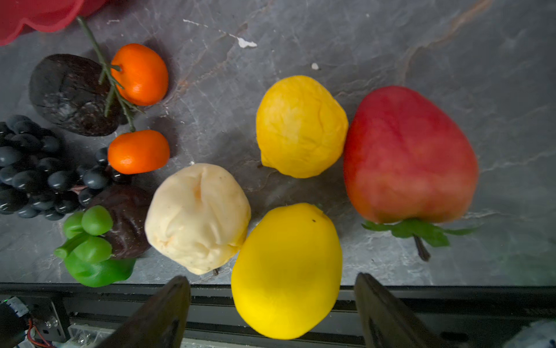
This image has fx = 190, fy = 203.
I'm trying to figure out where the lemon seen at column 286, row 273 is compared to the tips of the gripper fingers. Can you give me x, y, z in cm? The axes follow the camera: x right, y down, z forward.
(0.9, 0.1, 1.2)
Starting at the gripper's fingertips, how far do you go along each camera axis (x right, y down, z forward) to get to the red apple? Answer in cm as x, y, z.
(6.3, -5.3, -0.9)
